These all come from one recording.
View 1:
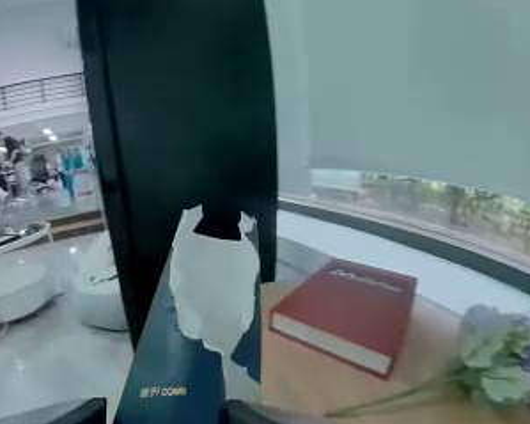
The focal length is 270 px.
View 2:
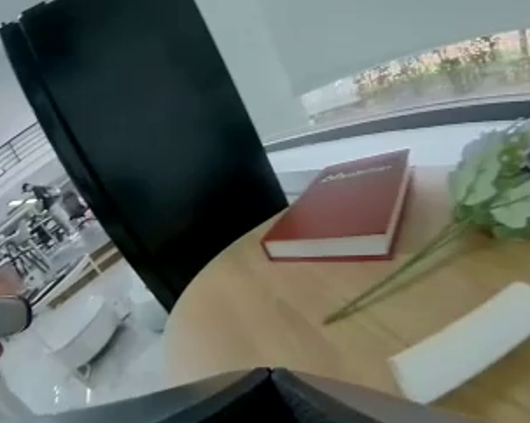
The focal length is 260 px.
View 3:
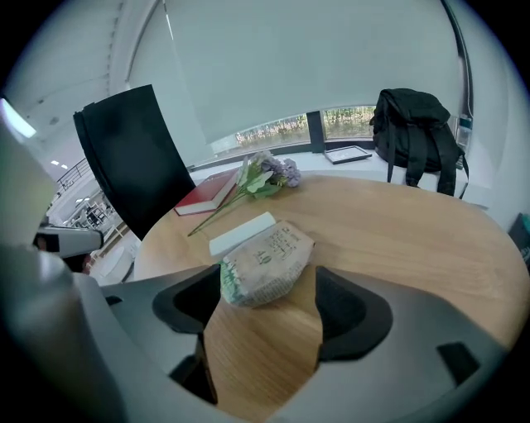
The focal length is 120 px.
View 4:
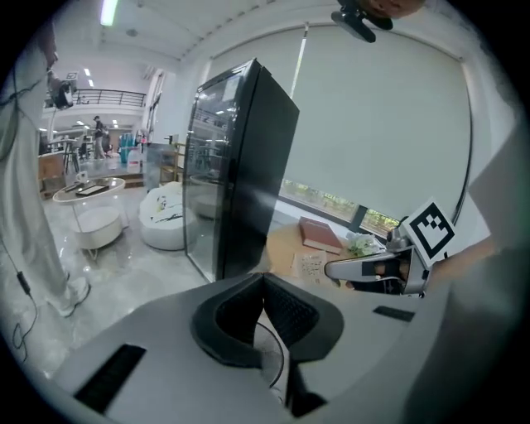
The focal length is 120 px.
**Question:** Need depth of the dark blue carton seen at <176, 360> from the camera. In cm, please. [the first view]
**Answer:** 8.5 cm

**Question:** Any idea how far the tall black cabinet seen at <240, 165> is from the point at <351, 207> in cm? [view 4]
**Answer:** 105.2 cm

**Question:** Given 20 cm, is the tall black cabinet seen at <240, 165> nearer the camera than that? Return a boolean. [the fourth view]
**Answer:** false

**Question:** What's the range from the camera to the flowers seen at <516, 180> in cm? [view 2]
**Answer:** 18.0 cm

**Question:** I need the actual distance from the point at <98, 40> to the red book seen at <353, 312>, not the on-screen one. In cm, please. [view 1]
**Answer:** 60.5 cm

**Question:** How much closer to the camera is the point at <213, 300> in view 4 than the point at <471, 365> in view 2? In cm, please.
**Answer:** 4.5 cm

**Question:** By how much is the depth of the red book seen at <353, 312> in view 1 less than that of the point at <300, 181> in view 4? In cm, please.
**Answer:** 64.5 cm

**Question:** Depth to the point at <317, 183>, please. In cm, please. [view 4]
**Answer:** 95.3 cm

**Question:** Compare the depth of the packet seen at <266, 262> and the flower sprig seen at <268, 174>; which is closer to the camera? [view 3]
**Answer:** the packet

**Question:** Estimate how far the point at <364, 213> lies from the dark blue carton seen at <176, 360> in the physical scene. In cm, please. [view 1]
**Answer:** 114.0 cm

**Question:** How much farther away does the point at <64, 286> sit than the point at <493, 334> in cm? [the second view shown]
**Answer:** 90.2 cm

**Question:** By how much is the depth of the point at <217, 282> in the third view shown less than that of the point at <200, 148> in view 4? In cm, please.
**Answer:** 37.0 cm

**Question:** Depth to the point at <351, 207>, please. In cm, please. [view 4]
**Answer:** 98.3 cm

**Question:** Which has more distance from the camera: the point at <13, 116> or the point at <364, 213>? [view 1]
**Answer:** the point at <13, 116>

